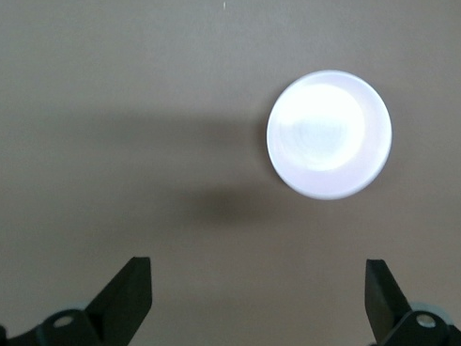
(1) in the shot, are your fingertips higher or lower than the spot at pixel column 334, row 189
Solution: lower
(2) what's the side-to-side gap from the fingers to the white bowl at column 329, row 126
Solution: right by 58 mm
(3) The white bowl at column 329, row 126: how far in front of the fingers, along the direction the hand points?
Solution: approx. 221 mm
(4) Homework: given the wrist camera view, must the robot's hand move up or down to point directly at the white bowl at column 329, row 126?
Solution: up
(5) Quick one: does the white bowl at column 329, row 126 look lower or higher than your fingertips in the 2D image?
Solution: higher
